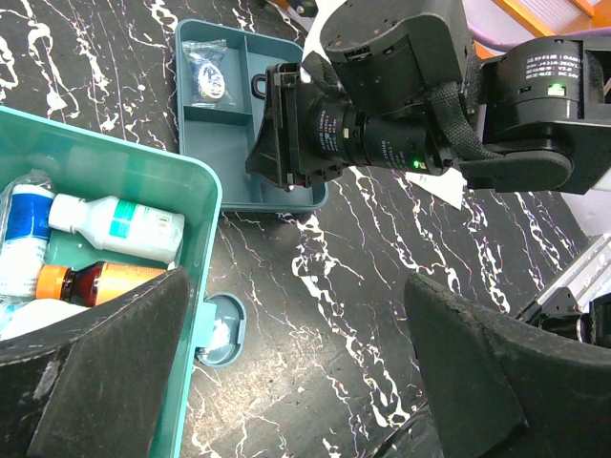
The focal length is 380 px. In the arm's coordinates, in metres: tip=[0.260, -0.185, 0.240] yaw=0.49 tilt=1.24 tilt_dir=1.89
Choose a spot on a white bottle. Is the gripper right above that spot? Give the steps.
White bottle: pixel (121, 226)
Spot straight below the gripper: (218, 311)
Error right in the picture ≈ -0.069 m
Error up in the picture ≈ 0.068 m
Picture right, in the arm's axes = (cos(yaw), sin(yaw)) = (cos(0.49), sin(0.49)) = (0.882, 0.471)
Picture up, in the arm's axes = (-sin(yaw), cos(yaw)) = (-0.471, 0.882)
Move = error right · picture right + error up · picture up = -0.069 · (0.882, 0.471) + 0.068 · (-0.471, 0.882) = (-0.093, 0.027) m
New position = tip + move = (0.260, -0.185) + (-0.093, 0.027) = (0.167, -0.158) m
Length of the move = √((-0.093)² + 0.027²) = 0.097 m
Lined up (within 0.02 m)? 0.097 ≥ 0.02, so no
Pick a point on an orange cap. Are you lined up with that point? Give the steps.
Orange cap: pixel (50, 285)
Spot straight below the gripper: (218, 311)
Error right in the picture ≈ -0.109 m
Error up in the picture ≈ 0.019 m
Picture right, in the arm's axes = (cos(yaw), sin(yaw)) = (cos(0.49), sin(0.49)) = (0.882, 0.471)
Picture up, in the arm's axes = (-sin(yaw), cos(yaw)) = (-0.471, 0.882)
Move = error right · picture right + error up · picture up = -0.109 · (0.882, 0.471) + 0.019 · (-0.471, 0.882) = (-0.105, -0.035) m
New position = tip + move = (0.260, -0.185) + (-0.105, -0.035) = (0.155, -0.220) m
Length of the move = √((-0.105)² + (-0.035)²) = 0.111 m
Lined up (within 0.02 m)? 0.111 ≥ 0.02, so no
